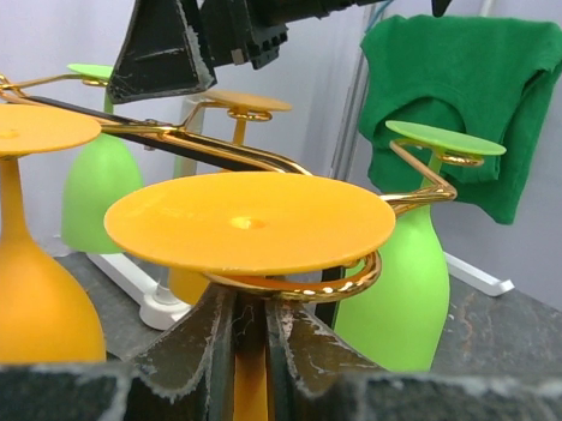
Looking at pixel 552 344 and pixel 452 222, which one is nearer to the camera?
pixel 552 344

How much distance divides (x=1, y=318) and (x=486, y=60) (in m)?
0.680

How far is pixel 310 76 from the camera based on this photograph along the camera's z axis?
871 millimetres

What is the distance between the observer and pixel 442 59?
72.1cm

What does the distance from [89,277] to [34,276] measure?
1.390 feet

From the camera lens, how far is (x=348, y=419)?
1.38 inches

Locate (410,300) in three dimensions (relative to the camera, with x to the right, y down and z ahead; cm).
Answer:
(8.5, 6.0, 31.4)

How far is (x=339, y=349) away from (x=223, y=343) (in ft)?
0.072

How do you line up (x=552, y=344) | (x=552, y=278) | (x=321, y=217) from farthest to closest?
(x=552, y=278)
(x=552, y=344)
(x=321, y=217)

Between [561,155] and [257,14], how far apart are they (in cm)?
65.8

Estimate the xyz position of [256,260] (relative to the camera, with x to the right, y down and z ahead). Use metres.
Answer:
(-0.006, 0.011, 0.103)

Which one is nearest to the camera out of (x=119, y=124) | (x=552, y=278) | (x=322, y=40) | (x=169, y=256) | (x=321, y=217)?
(x=169, y=256)

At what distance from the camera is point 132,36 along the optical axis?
0.267 meters

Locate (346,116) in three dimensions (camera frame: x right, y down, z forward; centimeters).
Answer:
(13.5, -19.5, 98.7)

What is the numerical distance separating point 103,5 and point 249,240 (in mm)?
553

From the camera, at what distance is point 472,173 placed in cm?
69.4

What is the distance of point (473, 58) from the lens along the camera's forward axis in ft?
2.248

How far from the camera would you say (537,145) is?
77.4cm

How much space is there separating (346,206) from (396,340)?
217mm

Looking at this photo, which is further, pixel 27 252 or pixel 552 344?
pixel 552 344

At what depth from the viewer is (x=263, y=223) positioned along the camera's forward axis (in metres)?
0.122

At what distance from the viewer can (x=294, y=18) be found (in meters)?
0.280

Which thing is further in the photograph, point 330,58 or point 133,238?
point 330,58
